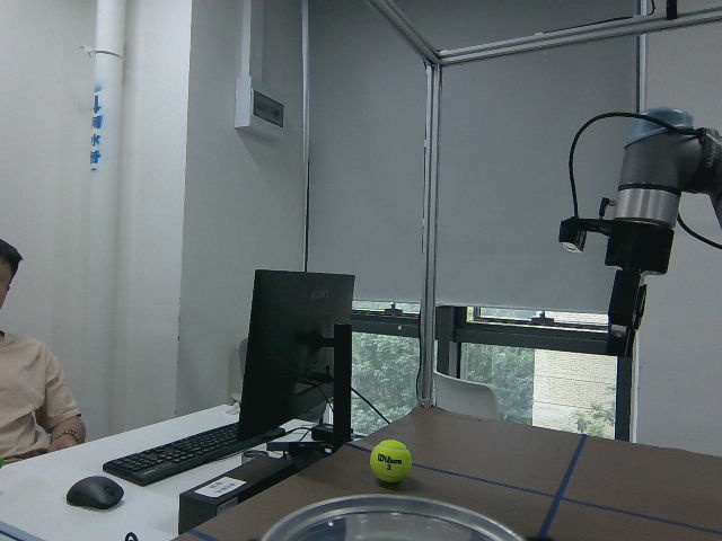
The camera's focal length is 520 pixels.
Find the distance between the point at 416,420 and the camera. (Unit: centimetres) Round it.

123 centimetres

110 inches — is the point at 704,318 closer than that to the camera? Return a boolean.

True

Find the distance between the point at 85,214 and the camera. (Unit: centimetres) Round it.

241 centimetres

